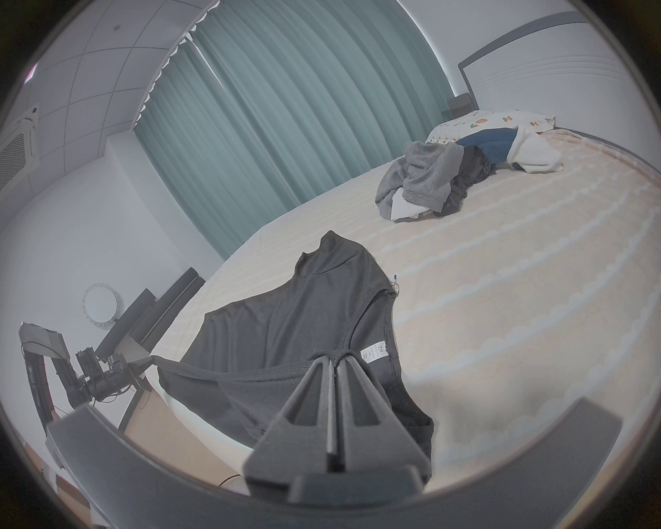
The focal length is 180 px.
Ranking point (466, 336) and point (248, 349) by depth, the farther comes out as point (248, 349).
The depth of point (459, 303) is 7.0 inches.
The difference in camera distance, point (273, 229) minus point (275, 295), is 30.5 inches.
Point (228, 205) lies at roughly 75.7 inches from the camera.
The range from the camera to point (372, 321) is 8.8 inches.
The actual distance between point (248, 349) and point (273, 229) is close to 39.4 inches.
Straight-line distance, point (275, 295) to point (466, 336): 14.9 inches.
